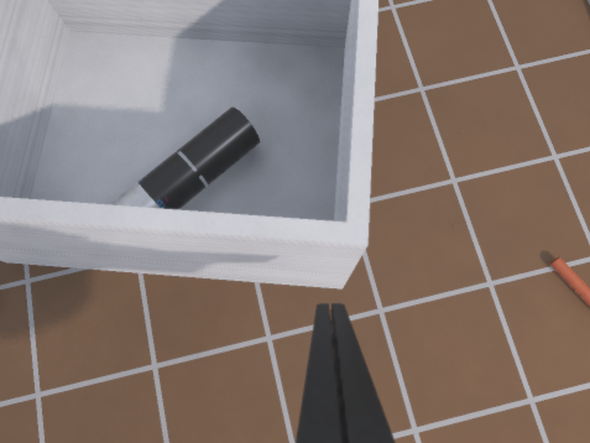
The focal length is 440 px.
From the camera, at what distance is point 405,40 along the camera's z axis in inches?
9.41

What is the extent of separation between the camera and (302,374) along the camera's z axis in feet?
0.622

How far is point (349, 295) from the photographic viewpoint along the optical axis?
0.199 m

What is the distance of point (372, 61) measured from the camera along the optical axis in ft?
0.451

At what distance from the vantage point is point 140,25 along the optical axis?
0.232m

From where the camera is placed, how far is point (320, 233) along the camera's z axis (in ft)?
0.399

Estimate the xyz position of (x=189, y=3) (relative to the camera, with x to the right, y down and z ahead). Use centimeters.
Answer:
(-5.0, -10.3, 21.4)

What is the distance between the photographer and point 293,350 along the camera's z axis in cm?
19.3

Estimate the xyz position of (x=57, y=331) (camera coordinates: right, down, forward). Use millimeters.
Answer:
(-108, 50, 197)

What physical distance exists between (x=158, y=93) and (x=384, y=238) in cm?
13.6

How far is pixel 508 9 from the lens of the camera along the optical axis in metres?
0.243

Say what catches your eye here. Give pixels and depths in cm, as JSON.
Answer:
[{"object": "bin", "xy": [128, 93], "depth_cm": 22.9}, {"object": "battery", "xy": [194, 163], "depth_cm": 19.5}]

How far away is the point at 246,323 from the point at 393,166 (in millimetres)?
104

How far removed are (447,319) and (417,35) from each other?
5.92 inches

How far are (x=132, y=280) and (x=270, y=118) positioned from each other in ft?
0.339
